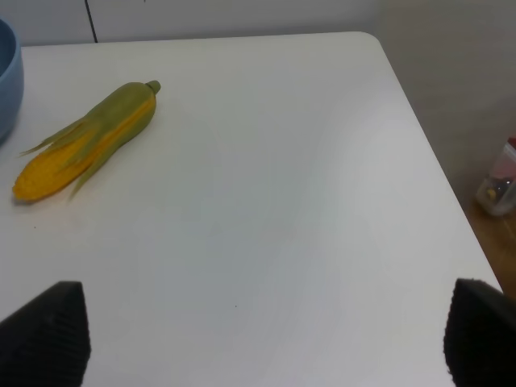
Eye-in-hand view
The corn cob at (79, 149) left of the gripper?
Yes

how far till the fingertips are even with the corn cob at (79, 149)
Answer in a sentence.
The along-axis distance from the fingertips to the corn cob at (79, 149) works out to 36.3 centimetres.

